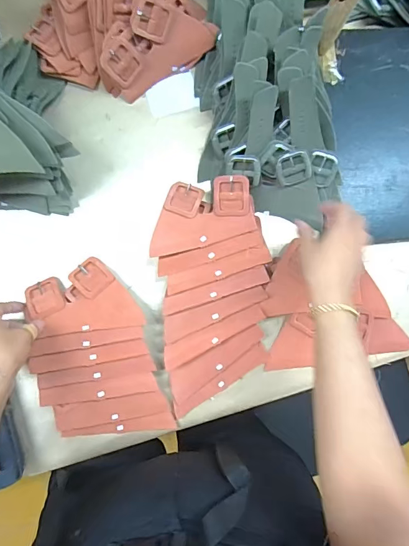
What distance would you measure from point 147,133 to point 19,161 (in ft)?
0.647

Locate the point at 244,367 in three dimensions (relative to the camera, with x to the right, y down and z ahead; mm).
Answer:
(56, 133, 548)

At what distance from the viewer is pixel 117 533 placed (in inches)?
14.50

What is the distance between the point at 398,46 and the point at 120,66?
0.396 meters

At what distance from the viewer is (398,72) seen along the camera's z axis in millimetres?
560

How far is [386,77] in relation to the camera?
1.830ft

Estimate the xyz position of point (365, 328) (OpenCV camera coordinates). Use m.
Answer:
(0.228, 0.078, 0.550)

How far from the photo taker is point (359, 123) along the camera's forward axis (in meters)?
0.551

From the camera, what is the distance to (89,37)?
0.515 meters

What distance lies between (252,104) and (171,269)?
0.741 feet

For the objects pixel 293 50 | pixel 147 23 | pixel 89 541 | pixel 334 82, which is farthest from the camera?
pixel 334 82

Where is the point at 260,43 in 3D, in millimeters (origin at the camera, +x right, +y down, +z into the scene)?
(66, -268, 456)

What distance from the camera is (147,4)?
477 mm

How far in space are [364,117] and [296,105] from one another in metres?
0.149

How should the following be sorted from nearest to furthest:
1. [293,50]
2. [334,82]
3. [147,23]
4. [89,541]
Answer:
[89,541] < [293,50] < [147,23] < [334,82]

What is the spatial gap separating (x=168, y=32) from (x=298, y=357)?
0.475 meters

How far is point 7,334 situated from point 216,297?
253mm

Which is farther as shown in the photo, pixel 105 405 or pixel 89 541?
pixel 105 405

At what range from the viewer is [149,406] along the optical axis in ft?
1.697

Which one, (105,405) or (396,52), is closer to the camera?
(105,405)

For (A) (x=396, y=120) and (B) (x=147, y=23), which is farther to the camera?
(A) (x=396, y=120)

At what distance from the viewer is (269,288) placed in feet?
1.761

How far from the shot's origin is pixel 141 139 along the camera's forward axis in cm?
55.8
